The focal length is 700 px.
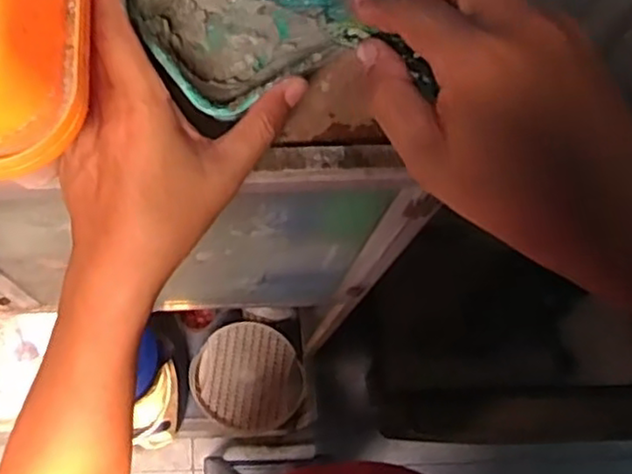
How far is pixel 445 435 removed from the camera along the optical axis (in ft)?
5.15

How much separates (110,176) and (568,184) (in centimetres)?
19.8

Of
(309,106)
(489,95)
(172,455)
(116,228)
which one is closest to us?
(489,95)

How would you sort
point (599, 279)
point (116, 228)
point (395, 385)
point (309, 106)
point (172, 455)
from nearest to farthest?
point (599, 279) < point (116, 228) < point (309, 106) < point (395, 385) < point (172, 455)

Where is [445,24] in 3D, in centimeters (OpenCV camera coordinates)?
(4.8, -8.1, 27.2)

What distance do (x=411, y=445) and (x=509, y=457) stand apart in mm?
242

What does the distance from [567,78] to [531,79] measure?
0.053 feet

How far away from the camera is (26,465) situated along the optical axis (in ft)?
1.17

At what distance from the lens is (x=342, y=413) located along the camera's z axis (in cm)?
190.3

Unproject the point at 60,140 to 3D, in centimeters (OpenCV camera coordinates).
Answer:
(-10.6, -4.0, 27.6)

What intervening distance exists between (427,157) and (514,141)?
3.7 cm

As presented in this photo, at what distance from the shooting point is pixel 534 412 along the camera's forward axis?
140.5 centimetres

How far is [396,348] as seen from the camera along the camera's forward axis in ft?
4.25

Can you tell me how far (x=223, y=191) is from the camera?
34.6 centimetres

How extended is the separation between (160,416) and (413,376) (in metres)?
0.46

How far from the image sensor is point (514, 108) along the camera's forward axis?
0.26m

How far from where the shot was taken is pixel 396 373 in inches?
51.85

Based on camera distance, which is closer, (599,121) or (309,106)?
(599,121)

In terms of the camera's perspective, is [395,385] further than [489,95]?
Yes

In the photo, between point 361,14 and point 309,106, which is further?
point 309,106

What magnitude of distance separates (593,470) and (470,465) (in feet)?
1.02

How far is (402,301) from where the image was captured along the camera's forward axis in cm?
124.9

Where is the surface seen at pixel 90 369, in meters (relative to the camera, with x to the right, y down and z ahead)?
(-0.112, 0.066, 0.337)
